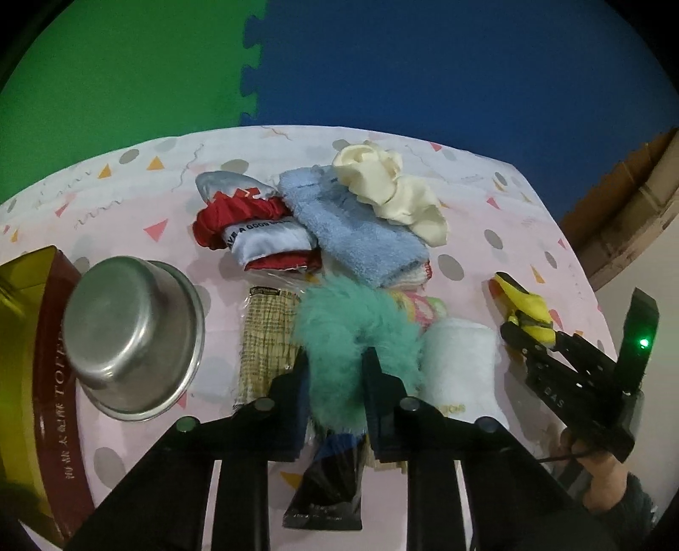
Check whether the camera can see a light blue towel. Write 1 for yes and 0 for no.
1
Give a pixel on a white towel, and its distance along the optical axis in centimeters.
[460, 364], 13.1 cm
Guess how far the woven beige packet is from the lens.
About 15.8 cm
